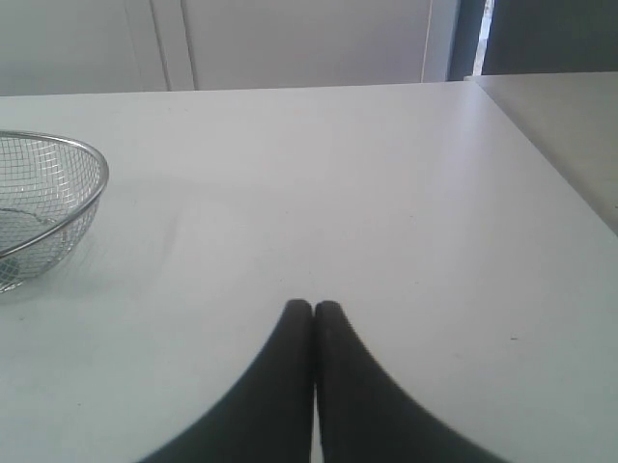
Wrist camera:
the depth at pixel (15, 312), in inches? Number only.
13.7

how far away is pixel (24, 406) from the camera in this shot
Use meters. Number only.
0.285

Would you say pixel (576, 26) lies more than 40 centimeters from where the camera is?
Yes

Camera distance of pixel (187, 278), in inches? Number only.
14.8

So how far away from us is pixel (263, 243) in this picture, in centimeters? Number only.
41.1

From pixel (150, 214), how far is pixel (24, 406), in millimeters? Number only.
201

